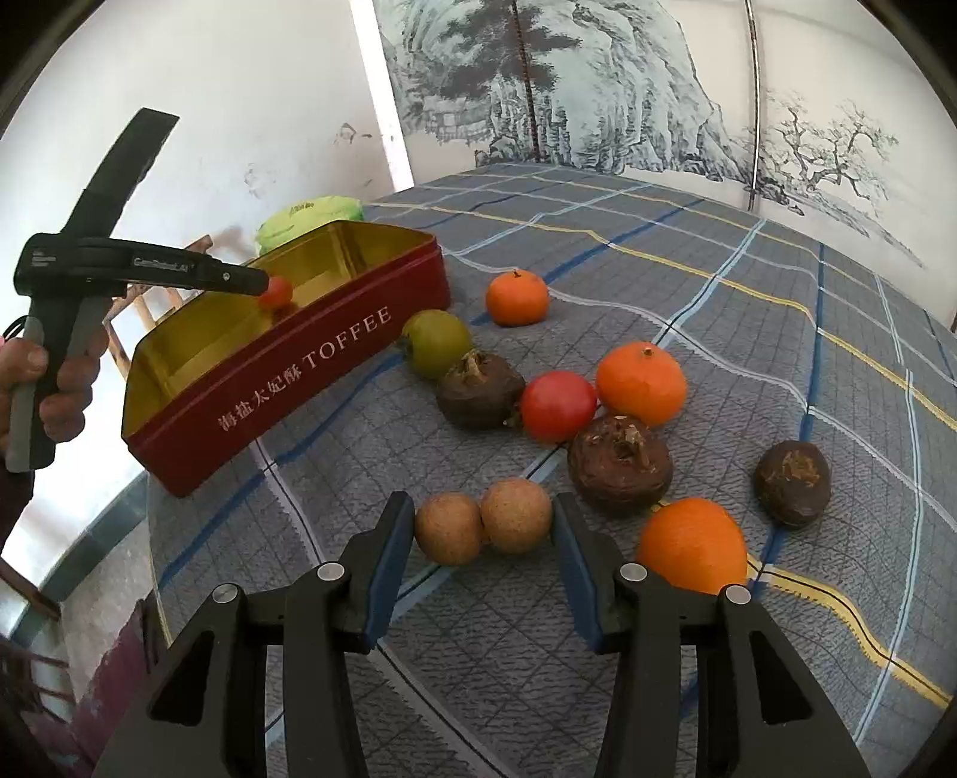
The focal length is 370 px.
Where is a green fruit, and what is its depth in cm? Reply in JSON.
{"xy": [436, 341], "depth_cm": 17.7}
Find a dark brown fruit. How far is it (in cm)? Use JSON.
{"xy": [619, 463], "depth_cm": 12.0}
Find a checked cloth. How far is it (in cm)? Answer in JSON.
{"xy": [748, 288], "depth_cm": 23.4}
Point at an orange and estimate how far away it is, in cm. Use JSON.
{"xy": [694, 545], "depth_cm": 8.6}
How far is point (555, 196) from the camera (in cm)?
44.7
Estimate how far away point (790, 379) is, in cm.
16.0
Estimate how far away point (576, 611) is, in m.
0.077
